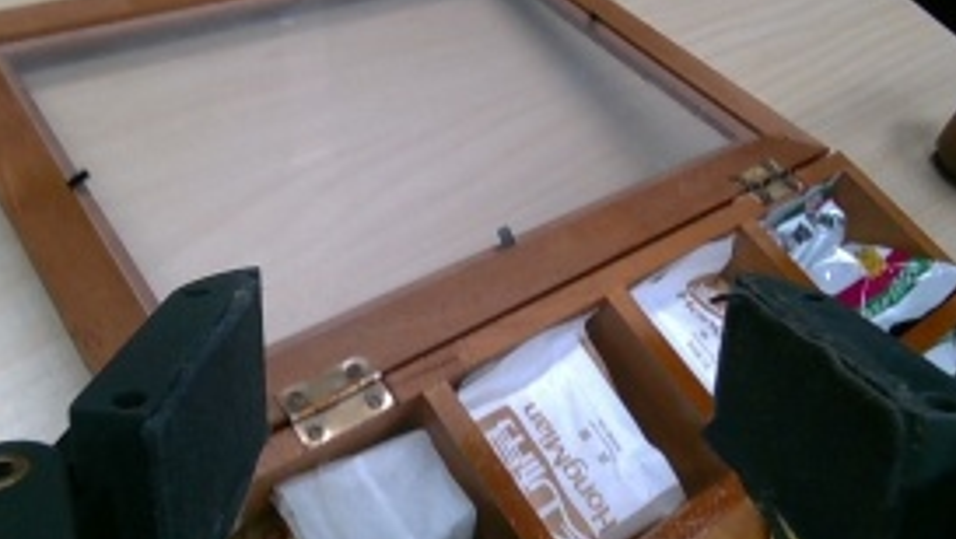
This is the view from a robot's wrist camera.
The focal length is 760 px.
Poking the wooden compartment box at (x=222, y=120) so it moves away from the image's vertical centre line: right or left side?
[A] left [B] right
[B]

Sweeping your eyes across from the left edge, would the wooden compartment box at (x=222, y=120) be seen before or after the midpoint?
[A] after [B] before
[B]

